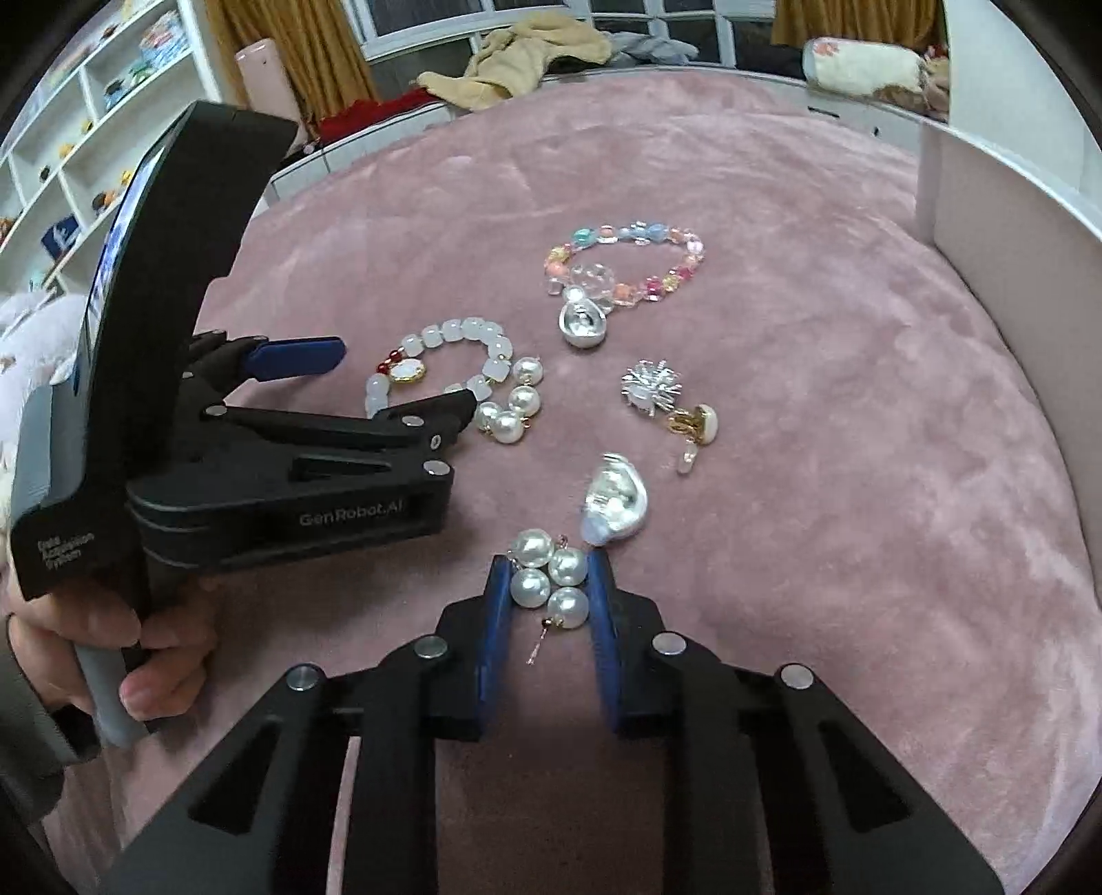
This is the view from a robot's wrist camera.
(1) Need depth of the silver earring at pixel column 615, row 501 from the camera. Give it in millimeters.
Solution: It's 117 mm away.
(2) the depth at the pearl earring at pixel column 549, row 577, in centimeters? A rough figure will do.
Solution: Its depth is about 11 cm.
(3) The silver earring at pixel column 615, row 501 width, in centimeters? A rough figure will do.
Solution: About 2 cm, judging by the image.
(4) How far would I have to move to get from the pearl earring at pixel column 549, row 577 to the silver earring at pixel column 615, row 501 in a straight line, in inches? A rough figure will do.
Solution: Just about 1 in.
